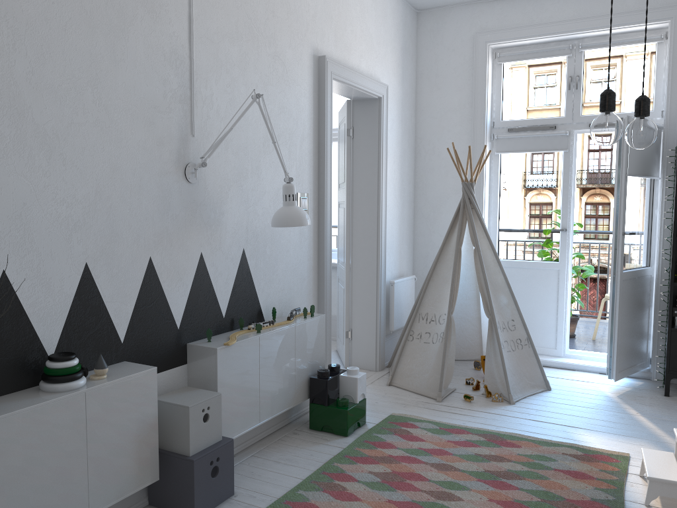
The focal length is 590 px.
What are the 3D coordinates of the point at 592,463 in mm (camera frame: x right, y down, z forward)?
(1240, 1000, 2868)

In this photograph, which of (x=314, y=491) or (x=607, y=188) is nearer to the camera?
(x=314, y=491)

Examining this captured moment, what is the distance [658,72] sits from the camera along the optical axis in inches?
168

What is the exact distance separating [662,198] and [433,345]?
1.96 meters

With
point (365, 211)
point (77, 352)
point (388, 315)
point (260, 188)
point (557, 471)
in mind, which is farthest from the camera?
point (388, 315)

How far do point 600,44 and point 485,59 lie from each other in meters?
0.85

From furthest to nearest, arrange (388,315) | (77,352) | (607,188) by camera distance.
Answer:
(607,188) → (388,315) → (77,352)

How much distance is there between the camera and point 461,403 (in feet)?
12.4

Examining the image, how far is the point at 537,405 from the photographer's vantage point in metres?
3.75

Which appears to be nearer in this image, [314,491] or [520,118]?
[314,491]

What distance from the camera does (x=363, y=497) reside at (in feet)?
8.26

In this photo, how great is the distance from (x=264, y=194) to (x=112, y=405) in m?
1.43

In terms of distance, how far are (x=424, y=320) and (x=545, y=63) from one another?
229 centimetres

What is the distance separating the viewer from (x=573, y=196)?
465 cm

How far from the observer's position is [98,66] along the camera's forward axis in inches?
86.0

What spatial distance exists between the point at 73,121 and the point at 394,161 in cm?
295

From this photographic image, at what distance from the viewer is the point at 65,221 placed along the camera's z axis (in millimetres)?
2093

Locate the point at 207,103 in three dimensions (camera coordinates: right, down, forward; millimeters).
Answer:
(-609, -720, 2720)

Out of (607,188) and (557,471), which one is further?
(607,188)

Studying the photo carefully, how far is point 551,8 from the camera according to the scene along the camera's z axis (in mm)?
4476

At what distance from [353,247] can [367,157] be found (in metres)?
0.68

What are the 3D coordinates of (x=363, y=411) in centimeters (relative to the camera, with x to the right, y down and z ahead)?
(15, 88, 337)

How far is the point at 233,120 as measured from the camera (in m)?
2.89
